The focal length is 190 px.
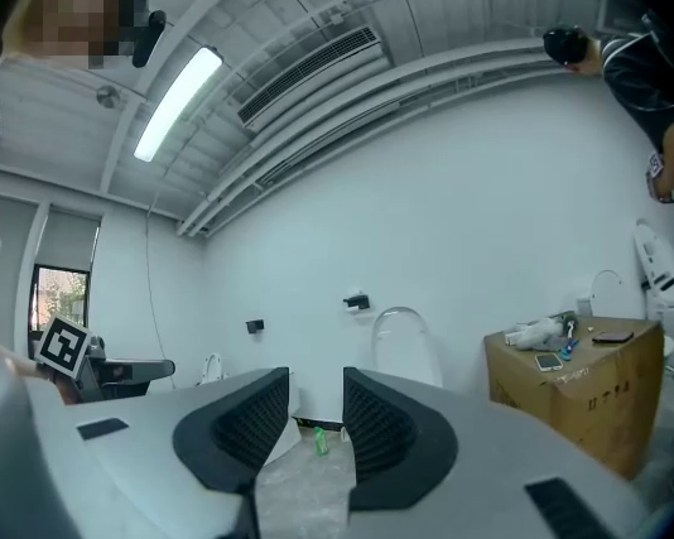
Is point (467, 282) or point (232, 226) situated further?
point (232, 226)

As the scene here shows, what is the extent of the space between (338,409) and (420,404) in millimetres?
1702

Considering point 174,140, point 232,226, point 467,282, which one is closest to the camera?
point 467,282

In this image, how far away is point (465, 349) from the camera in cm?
110.9

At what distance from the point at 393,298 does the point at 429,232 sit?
0.542 m

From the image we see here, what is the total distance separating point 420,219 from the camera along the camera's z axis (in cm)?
136.9

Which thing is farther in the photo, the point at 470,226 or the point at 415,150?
the point at 415,150

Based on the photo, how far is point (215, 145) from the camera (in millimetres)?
1571

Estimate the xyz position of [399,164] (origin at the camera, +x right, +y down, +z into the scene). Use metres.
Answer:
(0.541, -0.878, 1.492)

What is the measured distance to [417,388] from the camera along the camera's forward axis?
0.257 feet

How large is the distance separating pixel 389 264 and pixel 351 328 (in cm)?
57.0

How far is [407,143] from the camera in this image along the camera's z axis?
148.9cm

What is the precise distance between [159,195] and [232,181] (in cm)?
120.2

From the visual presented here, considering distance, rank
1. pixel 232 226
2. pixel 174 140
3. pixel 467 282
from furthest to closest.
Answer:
pixel 232 226 > pixel 174 140 > pixel 467 282

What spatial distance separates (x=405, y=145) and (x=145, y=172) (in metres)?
2.735

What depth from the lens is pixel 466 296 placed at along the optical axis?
1.165m

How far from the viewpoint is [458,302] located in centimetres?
117.9

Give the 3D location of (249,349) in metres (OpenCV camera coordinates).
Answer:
(-0.951, 0.882, 1.859)

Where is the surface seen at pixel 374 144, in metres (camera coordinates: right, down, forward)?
(0.372, -1.166, 1.622)

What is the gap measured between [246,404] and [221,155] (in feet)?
8.059

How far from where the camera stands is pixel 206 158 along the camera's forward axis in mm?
1660

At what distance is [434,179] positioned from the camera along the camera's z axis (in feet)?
4.462

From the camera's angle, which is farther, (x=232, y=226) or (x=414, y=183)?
(x=232, y=226)
